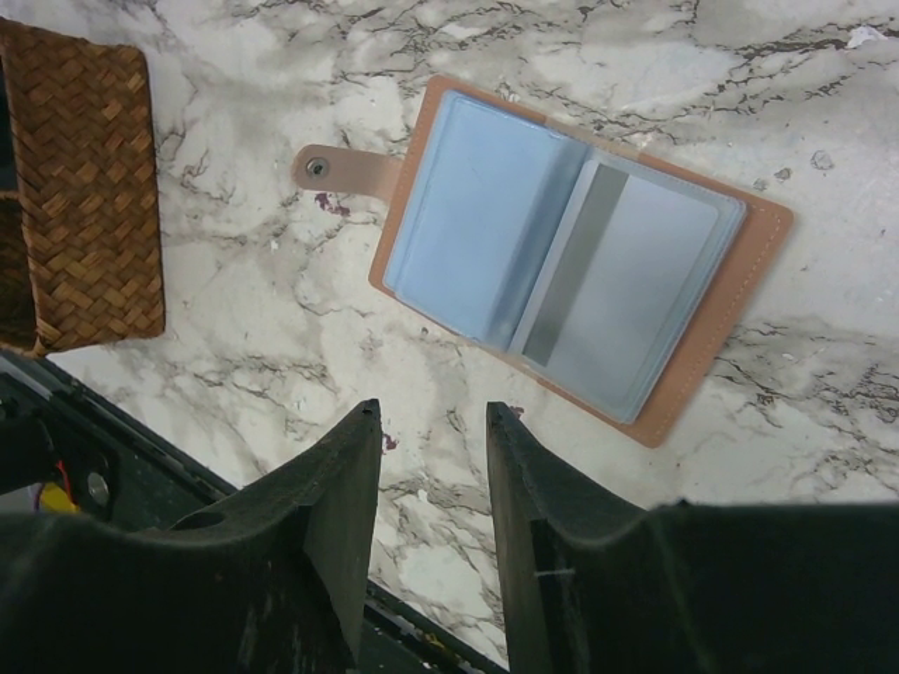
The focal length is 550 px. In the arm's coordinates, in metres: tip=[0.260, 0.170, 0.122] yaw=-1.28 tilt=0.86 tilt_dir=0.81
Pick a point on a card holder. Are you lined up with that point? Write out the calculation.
Card holder: at (576, 274)
Where the gripper would land if lowered vertically: (559, 355)
Offset right in the picture: about 0.008 m
Offset up in the picture: about 0.033 m
Picture right, in the arm's axes = (cos(yaw), sin(yaw)) = (cos(-1.28), sin(-1.28)) = (0.287, -0.958)
Picture up, in the arm's axes = (-sin(yaw), cos(yaw)) = (0.958, 0.287)
Move = offset right * picture right + offset up * picture up = 0.008 * (0.287, -0.958) + 0.033 * (0.958, 0.287) = (0.034, 0.002) m
Target = tip + move = (0.260, 0.170) + (0.034, 0.002) = (0.294, 0.172) m
Distance to move = sqrt(0.034^2 + 0.002^2) = 0.034 m
Lined up (within 0.02 m)? 0.034 >= 0.02, so no
